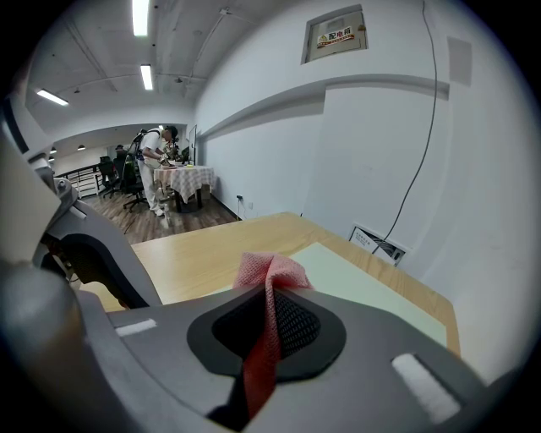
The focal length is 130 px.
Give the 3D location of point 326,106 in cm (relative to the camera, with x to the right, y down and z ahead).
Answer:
(31.7, -65.0, 55.8)

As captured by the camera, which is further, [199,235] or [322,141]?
[322,141]

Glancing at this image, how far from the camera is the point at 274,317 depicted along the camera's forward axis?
3.60 inches

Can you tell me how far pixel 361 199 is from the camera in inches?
22.03

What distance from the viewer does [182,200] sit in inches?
82.83

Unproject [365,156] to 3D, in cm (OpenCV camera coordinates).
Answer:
(45.3, -30.3, 49.7)

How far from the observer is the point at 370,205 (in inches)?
20.83

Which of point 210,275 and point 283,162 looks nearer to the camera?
point 210,275

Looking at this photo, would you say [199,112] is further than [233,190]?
Yes

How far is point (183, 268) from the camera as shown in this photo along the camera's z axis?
0.185m

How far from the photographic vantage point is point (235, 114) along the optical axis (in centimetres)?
126.1

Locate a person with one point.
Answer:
[150,146]

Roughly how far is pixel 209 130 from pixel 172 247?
2.812 meters

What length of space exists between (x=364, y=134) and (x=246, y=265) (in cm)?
74.4

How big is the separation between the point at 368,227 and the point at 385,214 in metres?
0.109

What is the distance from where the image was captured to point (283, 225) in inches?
15.03

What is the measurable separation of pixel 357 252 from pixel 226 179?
2.130 meters

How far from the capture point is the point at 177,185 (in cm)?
155.3

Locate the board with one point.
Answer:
(364, 283)
